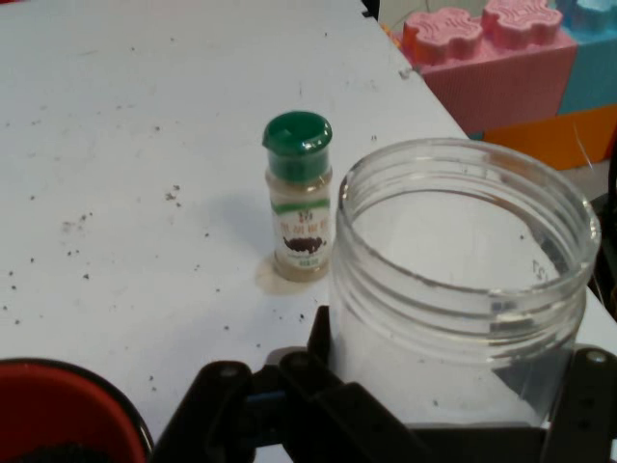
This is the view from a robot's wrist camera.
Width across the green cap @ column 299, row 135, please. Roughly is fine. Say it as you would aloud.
thirty-four millimetres
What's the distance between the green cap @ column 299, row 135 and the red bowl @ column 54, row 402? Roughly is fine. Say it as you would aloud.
one hundred seventy-four millimetres
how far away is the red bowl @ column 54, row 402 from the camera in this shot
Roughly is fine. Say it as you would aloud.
two hundred sixty-nine millimetres
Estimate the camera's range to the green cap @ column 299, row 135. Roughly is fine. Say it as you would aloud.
three hundred five millimetres
